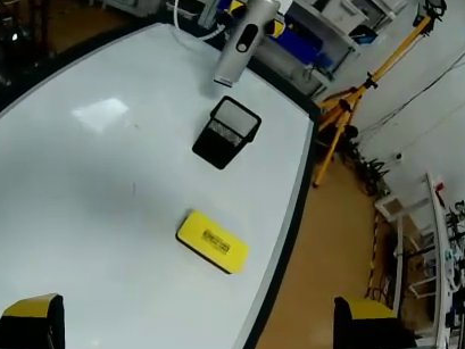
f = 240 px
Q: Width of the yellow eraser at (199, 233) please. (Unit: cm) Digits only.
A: 5.2
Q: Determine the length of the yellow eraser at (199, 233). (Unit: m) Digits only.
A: 0.110
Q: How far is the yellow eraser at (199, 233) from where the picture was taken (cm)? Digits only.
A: 34.5
